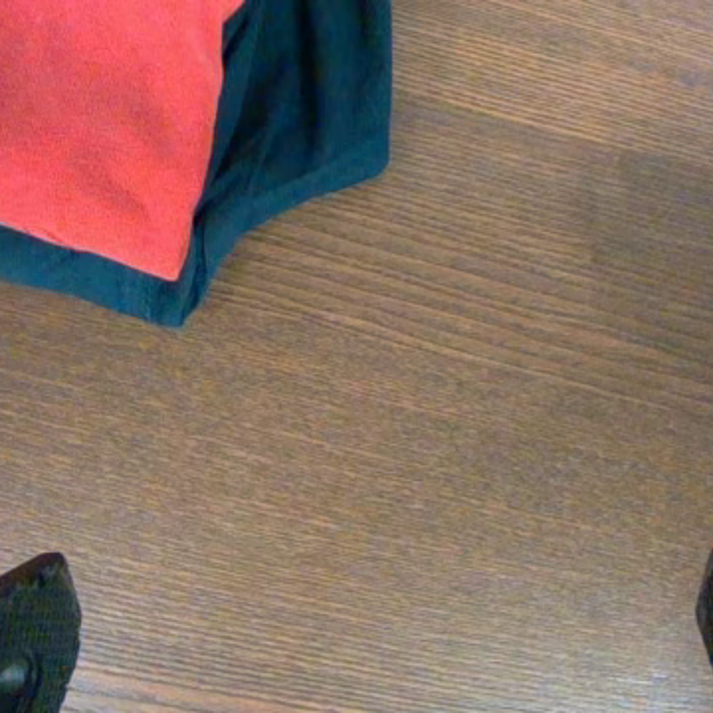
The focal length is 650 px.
To centre the red garment at (x=28, y=105), which direction would be productive to pan, right or left?
a. left b. right
a
To drag the red garment at (x=28, y=105) away from the centre of the photo, which way should it be pulled, left or right?
a. left b. right
a
